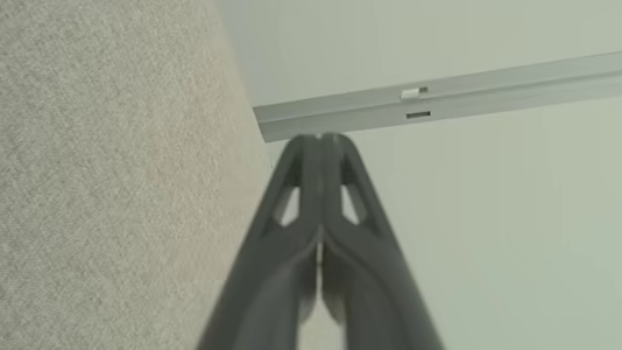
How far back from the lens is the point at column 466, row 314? 108cm
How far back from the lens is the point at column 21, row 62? 20cm
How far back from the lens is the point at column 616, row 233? 90cm
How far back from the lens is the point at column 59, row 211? 22cm
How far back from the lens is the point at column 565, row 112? 78cm
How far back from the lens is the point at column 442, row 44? 74cm
